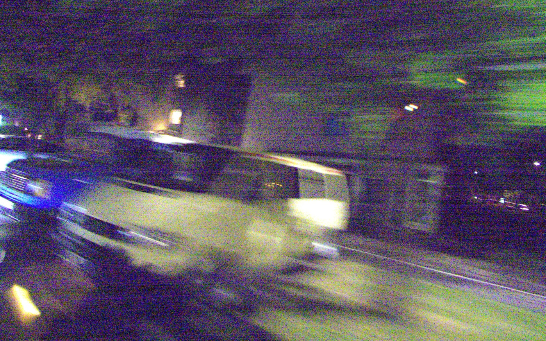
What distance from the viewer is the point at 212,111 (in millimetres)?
19007

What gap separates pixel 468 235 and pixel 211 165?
15.4 metres

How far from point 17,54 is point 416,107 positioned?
9.26 metres

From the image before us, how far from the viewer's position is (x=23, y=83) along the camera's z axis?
25945 mm

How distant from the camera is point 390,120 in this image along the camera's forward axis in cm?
319

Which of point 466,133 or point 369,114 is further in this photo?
point 369,114

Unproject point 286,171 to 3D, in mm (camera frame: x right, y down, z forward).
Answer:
(203, 11, 4241)

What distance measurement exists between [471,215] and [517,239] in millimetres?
5638

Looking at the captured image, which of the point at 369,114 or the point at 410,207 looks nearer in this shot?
the point at 410,207

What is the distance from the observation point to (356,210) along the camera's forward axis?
14311 millimetres

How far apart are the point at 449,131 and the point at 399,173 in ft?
62.5

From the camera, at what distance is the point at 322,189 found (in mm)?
5588

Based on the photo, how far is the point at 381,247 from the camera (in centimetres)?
820

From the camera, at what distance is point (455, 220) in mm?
18468

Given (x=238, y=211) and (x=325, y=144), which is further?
(x=325, y=144)

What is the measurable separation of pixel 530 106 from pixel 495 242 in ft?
43.3

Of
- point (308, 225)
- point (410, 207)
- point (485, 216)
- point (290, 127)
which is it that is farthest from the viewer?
point (485, 216)

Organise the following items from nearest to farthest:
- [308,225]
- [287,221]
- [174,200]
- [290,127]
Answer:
[174,200] → [287,221] → [308,225] → [290,127]

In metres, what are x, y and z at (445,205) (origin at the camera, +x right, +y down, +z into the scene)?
(14.78, 2.87, 24.50)

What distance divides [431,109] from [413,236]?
1.36 m

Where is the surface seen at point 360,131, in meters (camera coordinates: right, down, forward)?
(1.55, -0.68, 5.14)

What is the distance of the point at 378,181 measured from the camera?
1405cm

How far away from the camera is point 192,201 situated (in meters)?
2.76
